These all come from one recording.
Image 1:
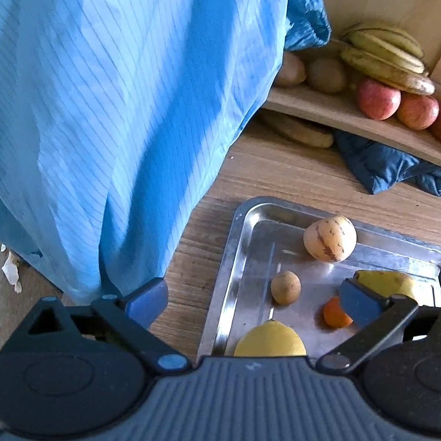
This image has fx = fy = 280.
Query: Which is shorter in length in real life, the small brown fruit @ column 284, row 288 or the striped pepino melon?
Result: the small brown fruit
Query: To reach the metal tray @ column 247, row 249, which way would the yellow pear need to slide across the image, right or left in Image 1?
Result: left
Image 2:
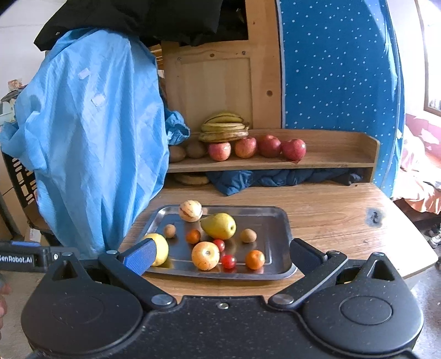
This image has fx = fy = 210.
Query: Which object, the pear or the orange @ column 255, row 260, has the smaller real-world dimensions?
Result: the orange
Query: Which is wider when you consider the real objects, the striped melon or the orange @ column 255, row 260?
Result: the striped melon
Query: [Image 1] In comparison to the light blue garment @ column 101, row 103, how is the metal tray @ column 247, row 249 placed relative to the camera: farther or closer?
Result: farther
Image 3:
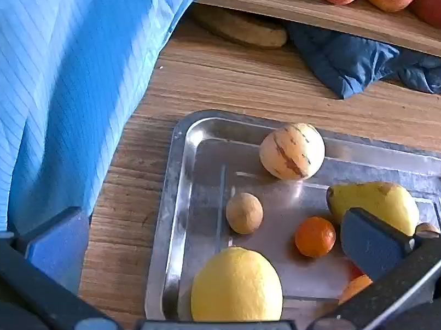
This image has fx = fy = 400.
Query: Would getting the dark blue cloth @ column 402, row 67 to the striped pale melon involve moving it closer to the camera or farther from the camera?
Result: closer
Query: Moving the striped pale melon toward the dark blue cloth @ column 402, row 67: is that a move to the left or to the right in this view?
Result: right
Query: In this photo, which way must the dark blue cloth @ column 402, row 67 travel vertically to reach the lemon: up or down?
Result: down
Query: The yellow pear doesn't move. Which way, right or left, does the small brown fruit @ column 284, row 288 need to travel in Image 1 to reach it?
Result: right
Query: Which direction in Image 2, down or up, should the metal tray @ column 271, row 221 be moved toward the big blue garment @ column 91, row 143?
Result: up
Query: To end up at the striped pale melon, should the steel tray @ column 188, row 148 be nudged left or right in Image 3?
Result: right
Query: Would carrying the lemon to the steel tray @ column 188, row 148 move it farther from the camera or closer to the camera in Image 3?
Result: farther
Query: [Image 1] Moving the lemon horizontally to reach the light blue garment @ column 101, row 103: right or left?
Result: left
